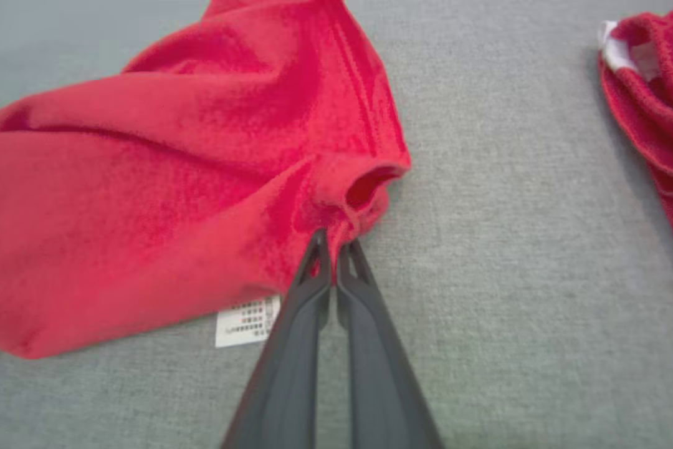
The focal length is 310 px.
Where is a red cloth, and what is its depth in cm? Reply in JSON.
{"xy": [126, 206], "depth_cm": 12.5}
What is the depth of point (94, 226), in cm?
12.3
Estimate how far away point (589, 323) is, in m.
0.103
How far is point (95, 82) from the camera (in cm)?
11.9
